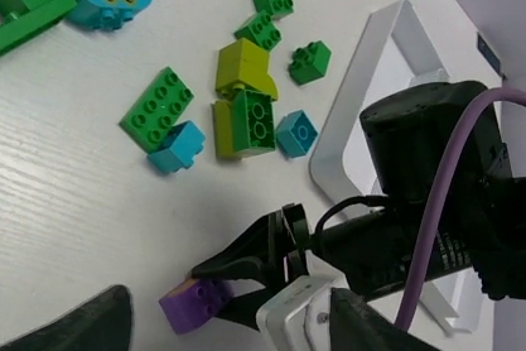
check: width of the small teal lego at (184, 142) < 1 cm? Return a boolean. false
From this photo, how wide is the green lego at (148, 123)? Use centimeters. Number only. 3.0
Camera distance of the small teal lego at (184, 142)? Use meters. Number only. 0.364
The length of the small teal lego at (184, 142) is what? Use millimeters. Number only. 43
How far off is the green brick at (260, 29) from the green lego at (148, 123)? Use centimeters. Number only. 15.2
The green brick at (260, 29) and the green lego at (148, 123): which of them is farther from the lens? green brick
